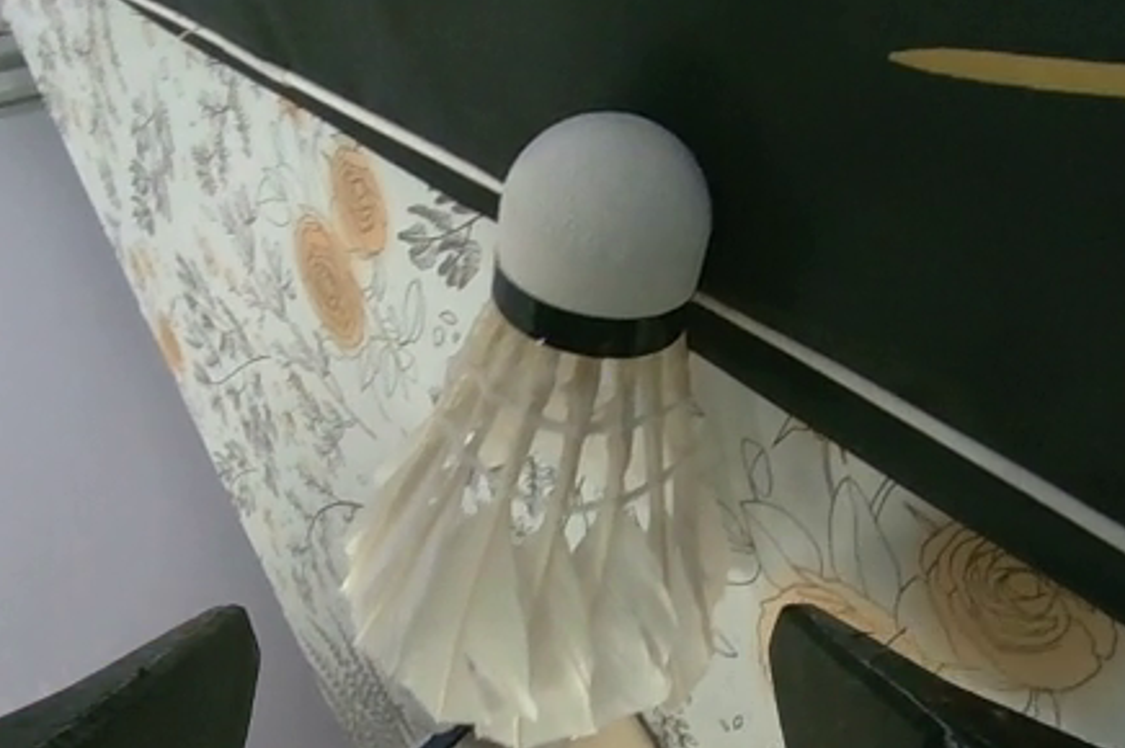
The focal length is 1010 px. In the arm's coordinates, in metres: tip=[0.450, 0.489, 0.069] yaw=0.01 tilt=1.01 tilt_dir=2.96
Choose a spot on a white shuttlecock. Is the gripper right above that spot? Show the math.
White shuttlecock: pixel (535, 584)
Going straight down, the gripper lands at: (506, 637)
Gap right in the picture ≈ 0.000 m
Gap up in the picture ≈ 0.008 m
Picture right, in the arm's axes = (cos(yaw), sin(yaw)) = (cos(0.01), sin(0.01)) = (1.000, 0.010)
Picture up, in the arm's axes = (-sin(yaw), cos(yaw)) = (-0.010, 1.000)
Move = gap right * picture right + gap up * picture up = 0.000 * (1.000, 0.010) + 0.008 * (-0.010, 1.000) = (0.000, 0.008) m
New position = tip + move = (0.450, 0.489) + (0.000, 0.008) = (0.450, 0.497) m
Length of the move = sqrt(0.000^2 + 0.008^2) = 0.008 m
Lined up (within 0.02 m)? 0.008 < 0.02, so yes
